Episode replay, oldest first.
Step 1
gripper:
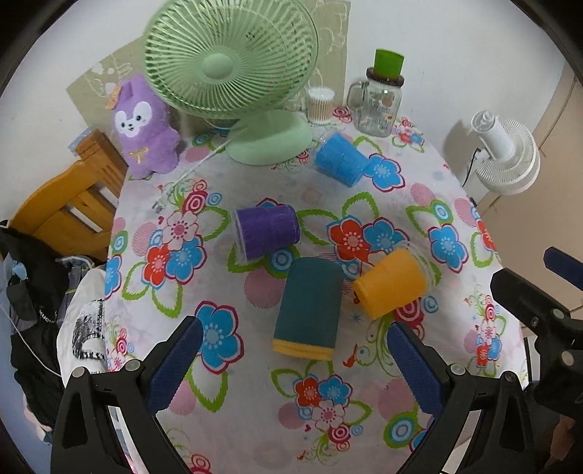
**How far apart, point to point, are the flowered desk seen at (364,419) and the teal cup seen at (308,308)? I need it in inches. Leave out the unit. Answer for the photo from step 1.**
6.6

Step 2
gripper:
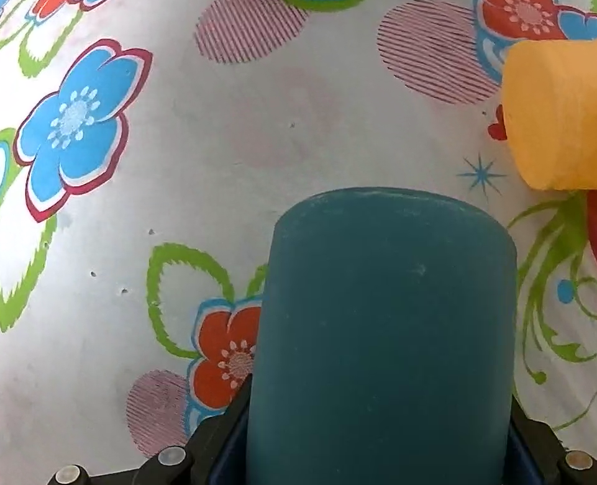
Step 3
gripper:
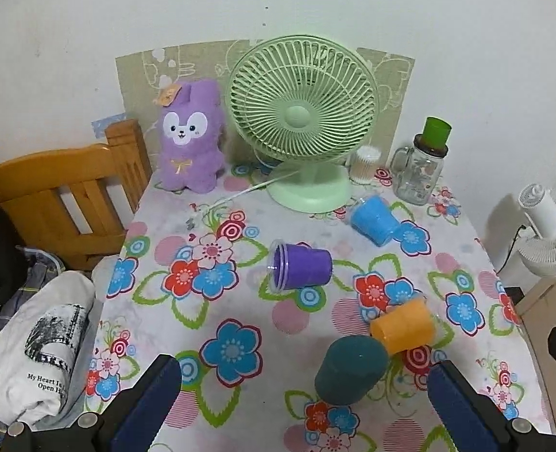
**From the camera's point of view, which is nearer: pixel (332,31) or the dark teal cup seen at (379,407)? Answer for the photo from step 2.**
dark teal cup seen at (379,407)

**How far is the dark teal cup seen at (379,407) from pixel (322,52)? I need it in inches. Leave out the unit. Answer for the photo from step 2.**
5.4

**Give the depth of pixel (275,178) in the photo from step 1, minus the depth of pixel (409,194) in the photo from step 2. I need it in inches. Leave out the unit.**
11.2

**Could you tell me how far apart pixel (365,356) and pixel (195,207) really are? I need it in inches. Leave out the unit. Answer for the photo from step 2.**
3.7

